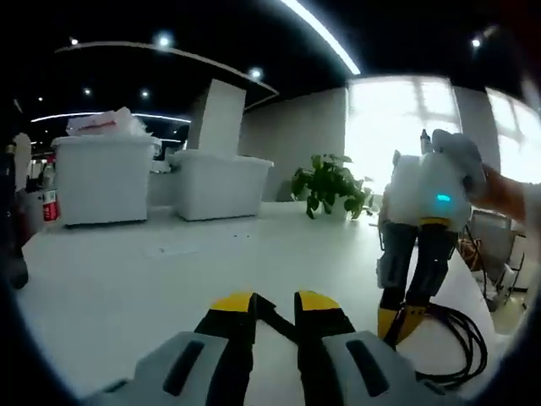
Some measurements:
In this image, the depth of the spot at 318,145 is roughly 265.3cm.
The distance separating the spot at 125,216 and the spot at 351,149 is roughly 257.0cm.
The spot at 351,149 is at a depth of 228.9cm.
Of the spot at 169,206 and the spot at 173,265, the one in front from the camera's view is the spot at 173,265.
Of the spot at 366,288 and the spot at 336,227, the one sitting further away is the spot at 336,227.
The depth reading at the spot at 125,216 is 41.6cm.
